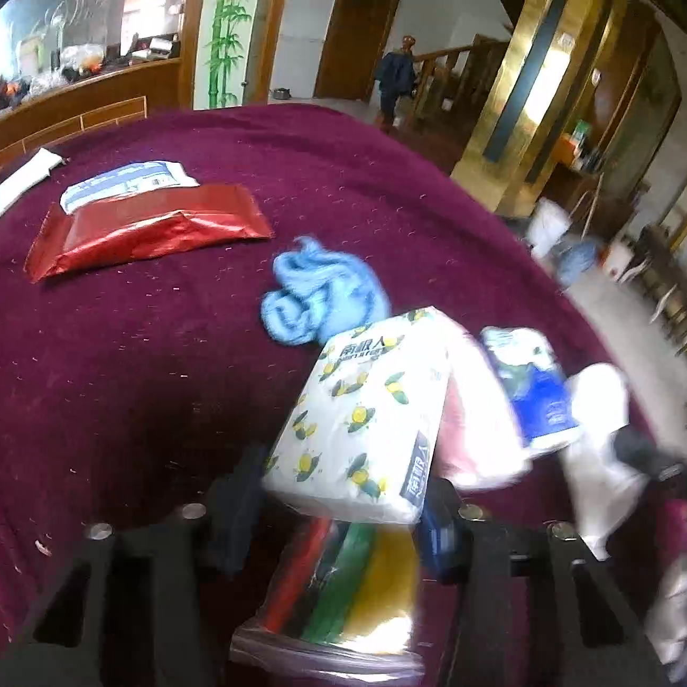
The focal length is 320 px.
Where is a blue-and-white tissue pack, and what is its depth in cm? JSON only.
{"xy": [536, 386], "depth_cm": 13.7}
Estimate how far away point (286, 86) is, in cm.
290.4
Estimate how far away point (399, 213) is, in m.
0.243
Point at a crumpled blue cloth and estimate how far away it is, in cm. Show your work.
Position in the image: (319, 301)
Edge pixels: (260, 313), (369, 266)
Size in the image = sqrt((369 - 260)**2 + (313 - 266)**2) = 119 px
Real size ~ 5.8 cm
Distance = focal length * real size / size in the image = 320 * 5.8 / 119 = 15.6 cm
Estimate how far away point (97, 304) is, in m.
0.152
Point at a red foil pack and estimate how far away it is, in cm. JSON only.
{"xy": [145, 227], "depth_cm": 16.4}
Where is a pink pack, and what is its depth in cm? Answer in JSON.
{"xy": [478, 418], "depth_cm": 10.3}
